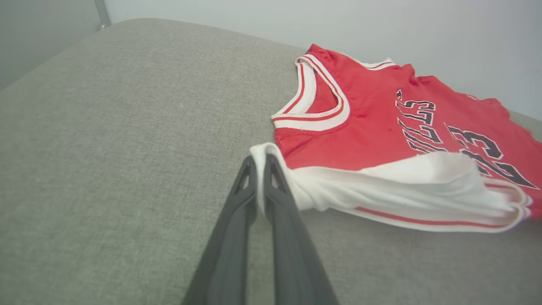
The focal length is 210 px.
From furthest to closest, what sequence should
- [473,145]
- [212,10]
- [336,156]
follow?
[212,10] > [473,145] > [336,156]

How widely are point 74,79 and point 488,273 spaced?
0.441 metres

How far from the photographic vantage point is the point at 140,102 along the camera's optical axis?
8.23 inches

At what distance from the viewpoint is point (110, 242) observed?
12.7 cm

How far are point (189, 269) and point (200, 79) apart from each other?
204mm

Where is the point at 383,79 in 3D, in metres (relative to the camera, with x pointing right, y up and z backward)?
(0.175, 0.103, -0.319)

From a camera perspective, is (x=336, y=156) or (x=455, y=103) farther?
(x=455, y=103)

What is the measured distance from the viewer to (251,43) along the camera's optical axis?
0.366 meters

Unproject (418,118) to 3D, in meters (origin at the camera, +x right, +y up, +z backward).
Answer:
(0.197, 0.036, -0.274)

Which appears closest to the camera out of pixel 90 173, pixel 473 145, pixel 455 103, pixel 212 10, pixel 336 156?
pixel 90 173

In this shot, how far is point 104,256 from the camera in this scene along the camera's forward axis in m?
0.122

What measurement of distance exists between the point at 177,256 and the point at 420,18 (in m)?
0.664

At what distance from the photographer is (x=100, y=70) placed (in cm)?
23.7

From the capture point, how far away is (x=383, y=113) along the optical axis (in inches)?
10.36

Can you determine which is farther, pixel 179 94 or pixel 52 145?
pixel 179 94

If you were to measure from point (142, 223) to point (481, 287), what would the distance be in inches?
10.28

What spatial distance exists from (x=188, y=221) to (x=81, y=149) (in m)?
0.111

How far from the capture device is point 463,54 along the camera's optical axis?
20.74 inches

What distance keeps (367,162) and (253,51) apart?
25.1 centimetres

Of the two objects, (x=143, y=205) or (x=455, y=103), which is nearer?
(x=143, y=205)

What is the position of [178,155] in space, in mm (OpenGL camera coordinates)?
(-77, -8, -175)

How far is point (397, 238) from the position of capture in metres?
0.166

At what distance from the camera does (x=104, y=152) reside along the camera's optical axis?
0.544ft
